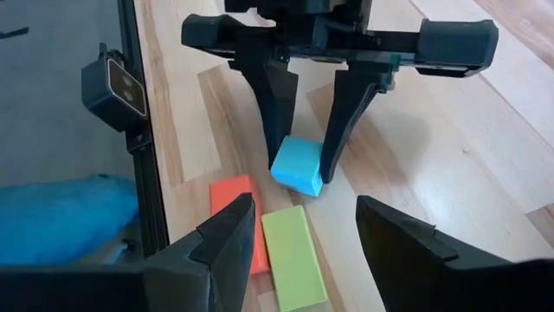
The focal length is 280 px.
Q1. Camera-to-point at 496,195 range?
A1. 18.2 cm

Q2. Camera-to-point at 281,87 range?
A2. 18.6 cm

Q3. Camera-to-point at 515,45 range?
A3. 22.7 cm

Q4. Camera-to-point at 323,47 range?
A4. 16.7 cm

Q5. Camera-to-point at 159,150 range?
A5. 25.3 cm

Q6. Camera-to-point at 245,107 range?
A6. 25.4 cm

Q7. distance the point at 323,47 and the point at 281,87
A7. 3.7 cm

